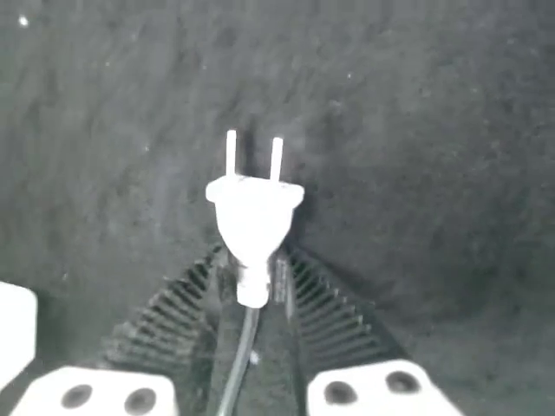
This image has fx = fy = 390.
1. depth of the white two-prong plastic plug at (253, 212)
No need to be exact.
around 0.10 metres
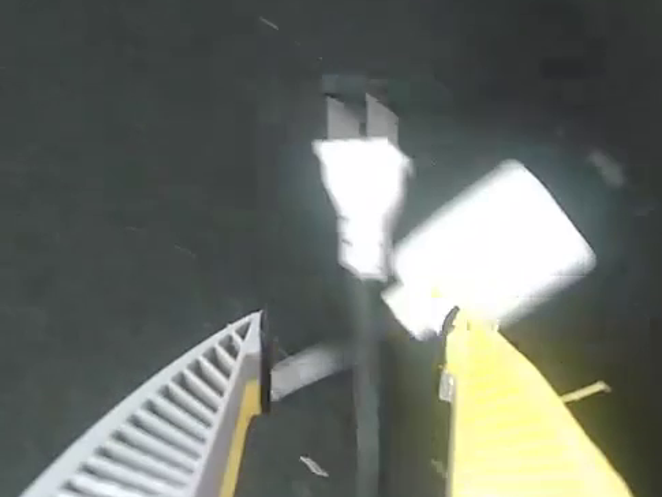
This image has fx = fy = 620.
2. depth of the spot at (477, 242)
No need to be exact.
around 0.20 metres
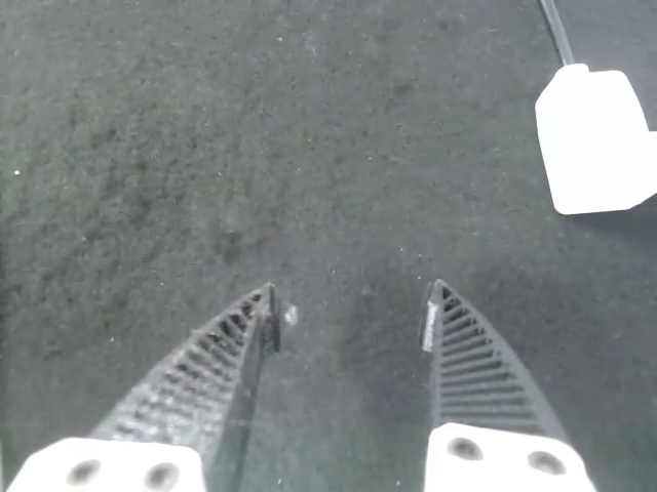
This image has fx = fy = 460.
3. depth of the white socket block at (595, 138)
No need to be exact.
around 0.16 metres
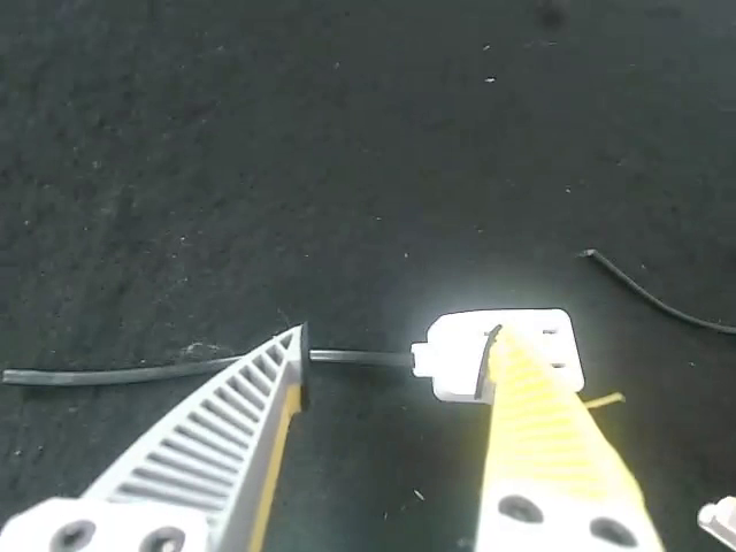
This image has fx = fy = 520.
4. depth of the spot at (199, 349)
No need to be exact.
around 0.19 metres
